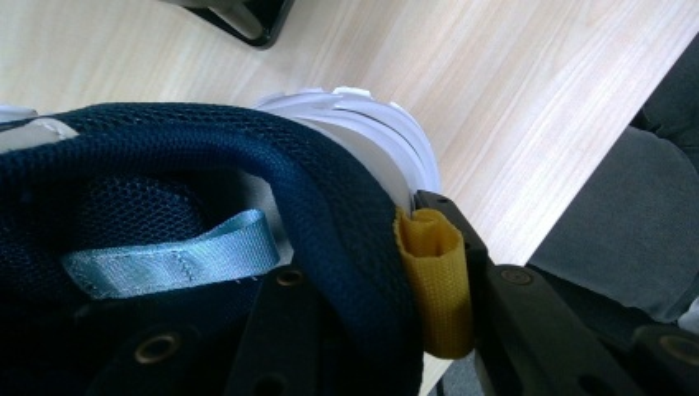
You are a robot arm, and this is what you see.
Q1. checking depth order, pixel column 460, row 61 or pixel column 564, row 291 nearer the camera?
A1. Pixel column 460, row 61.

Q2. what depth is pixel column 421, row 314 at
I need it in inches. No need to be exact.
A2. 3 inches.

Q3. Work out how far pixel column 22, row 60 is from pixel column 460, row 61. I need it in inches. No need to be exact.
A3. 13 inches.

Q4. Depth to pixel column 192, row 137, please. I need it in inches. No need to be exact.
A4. 3 inches.

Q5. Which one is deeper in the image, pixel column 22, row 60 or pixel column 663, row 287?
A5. Pixel column 663, row 287.

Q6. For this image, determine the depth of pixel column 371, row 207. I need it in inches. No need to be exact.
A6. 3 inches.

